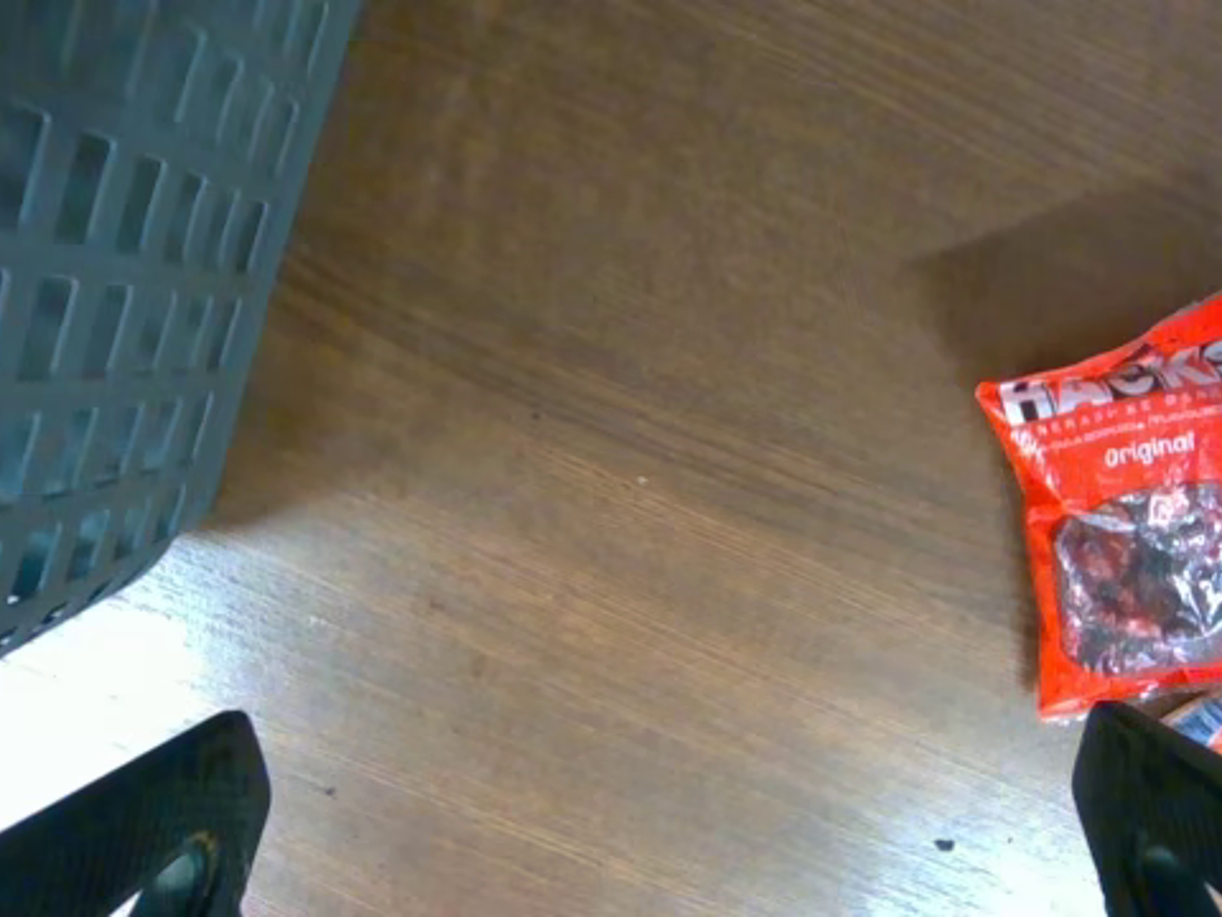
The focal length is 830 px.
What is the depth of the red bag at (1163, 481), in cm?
31.4
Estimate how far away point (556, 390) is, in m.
0.35
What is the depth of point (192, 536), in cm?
36.1
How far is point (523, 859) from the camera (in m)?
0.37
